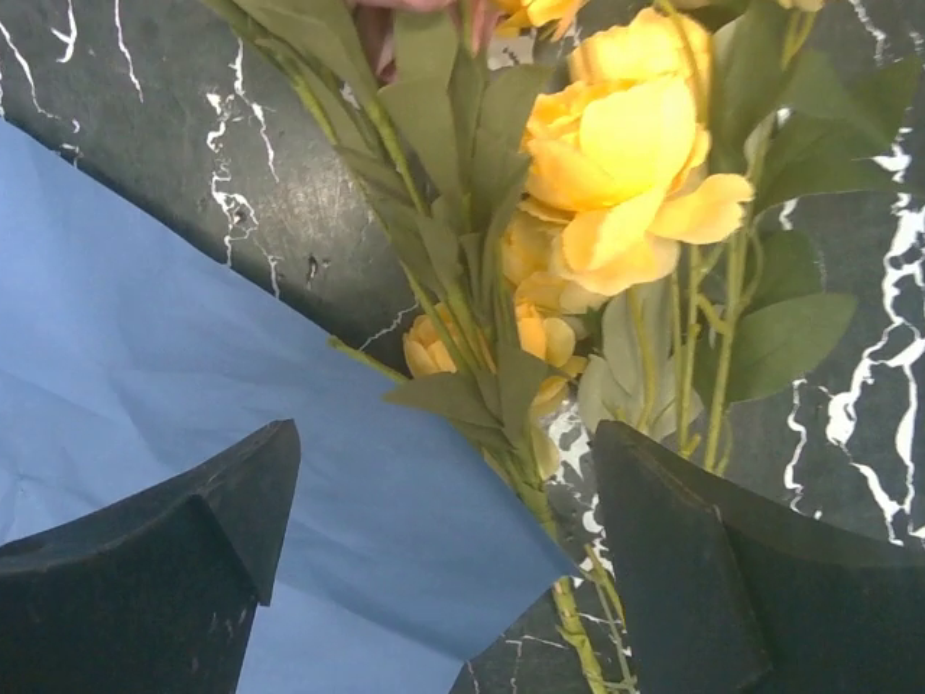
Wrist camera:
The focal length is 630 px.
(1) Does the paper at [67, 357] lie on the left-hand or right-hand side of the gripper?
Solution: left
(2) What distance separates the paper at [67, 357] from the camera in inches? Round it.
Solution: 8
